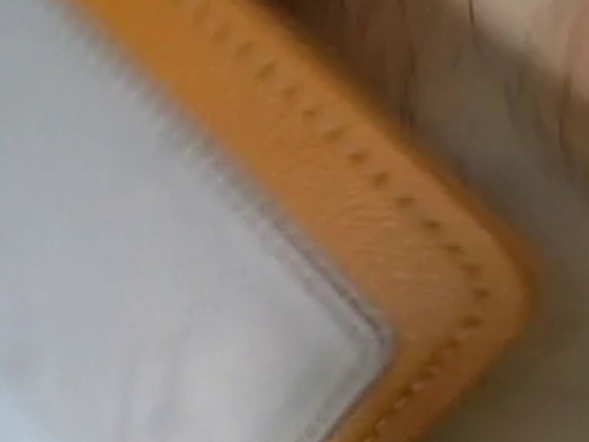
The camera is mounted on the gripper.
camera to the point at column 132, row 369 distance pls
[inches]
Approximately 4.0 in.
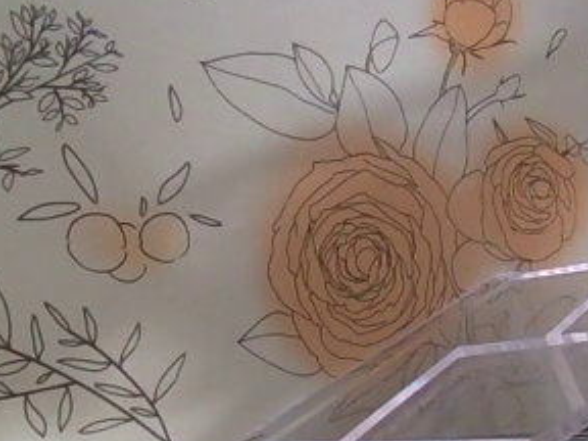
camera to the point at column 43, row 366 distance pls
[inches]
Approximately 4.7 in.
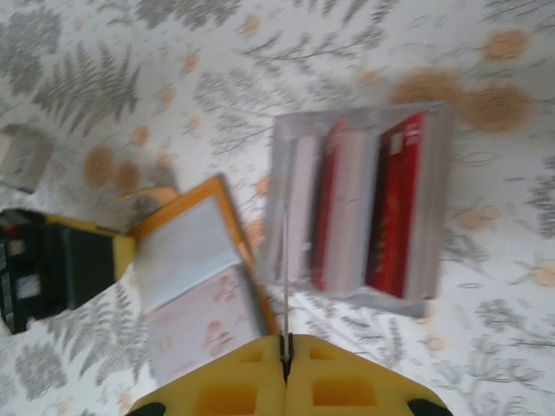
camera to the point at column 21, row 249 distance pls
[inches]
Approximately 9.8 in.
